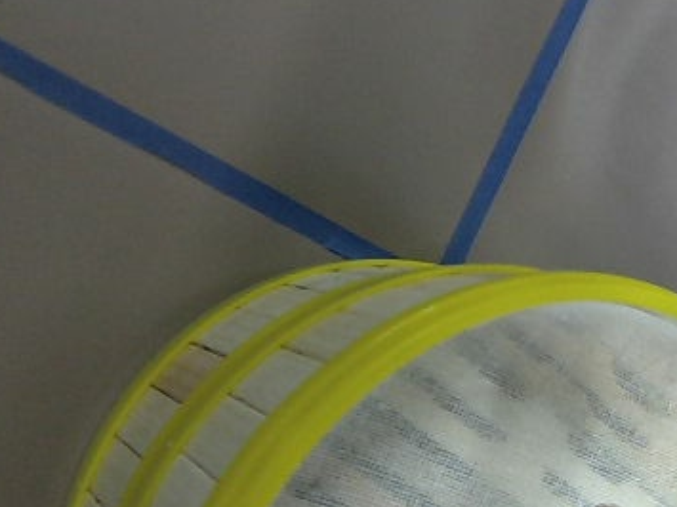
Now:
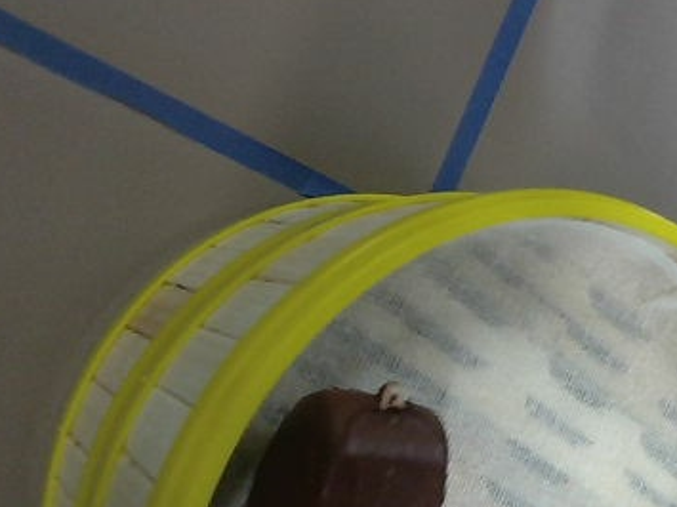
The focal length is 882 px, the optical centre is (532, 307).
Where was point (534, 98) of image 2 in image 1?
[549, 161]
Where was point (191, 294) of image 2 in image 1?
[220, 359]
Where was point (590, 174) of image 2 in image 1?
[598, 236]
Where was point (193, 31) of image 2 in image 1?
[225, 92]
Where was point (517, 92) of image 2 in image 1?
[532, 156]
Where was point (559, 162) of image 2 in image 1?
[570, 224]
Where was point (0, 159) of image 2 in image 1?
[33, 213]
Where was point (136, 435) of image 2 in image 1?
[166, 501]
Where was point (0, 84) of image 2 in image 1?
[37, 141]
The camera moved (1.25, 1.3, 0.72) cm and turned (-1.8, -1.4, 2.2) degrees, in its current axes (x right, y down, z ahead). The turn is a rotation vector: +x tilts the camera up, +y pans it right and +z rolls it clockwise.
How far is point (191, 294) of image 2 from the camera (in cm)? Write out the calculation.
Match in image 1: (220, 359)
Lens distortion: small
Corrected for the turn = (220, 359) rotated by (1.8, 1.4, -2.2) degrees = (246, 342)
Disparity in x = 246 − 191 = 55 px
Pixels from centre = 246 − 532 = -286 px
Depth = (focal length × move right − pixels from centre × move ahead) / disparity = (882 × 1.25 − (-286) × 0.72) / 55 = (1102.5 − (-205.92)) / 55 = 1308.42 / 55 = 23.8 cm
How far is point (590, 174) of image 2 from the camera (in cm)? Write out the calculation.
Match in image 1: (598, 236)
Lens distortion: small
Corrected for the turn = (598, 236) rotated by (1.8, 1.4, -2.2) degrees = (617, 205)
Disparity in y = 205 − 174 = 31 px
Pixels from centre = 205 − 307 = -102 px
Depth = (focal length × move down − pixels from centre × move ahead) / disparity = (882 × 1.3 − (-102) × 0.72) / 31 = (1146.6 − (-73.44)) / 31 = 1220.04 / 31 = 39.4 cm
